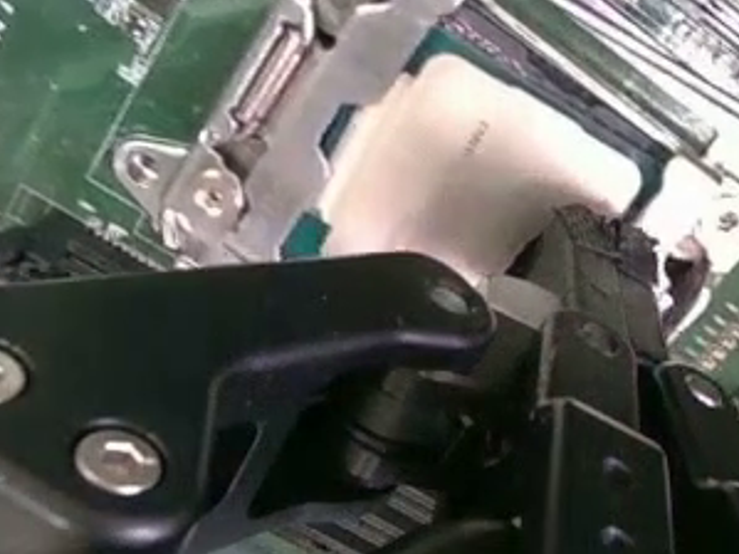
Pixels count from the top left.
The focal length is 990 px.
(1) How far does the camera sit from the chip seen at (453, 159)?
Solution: about 15.4 cm
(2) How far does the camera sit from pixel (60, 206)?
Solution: about 17.8 cm
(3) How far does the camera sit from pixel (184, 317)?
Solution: about 9.0 cm
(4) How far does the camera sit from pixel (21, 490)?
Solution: about 6.8 cm
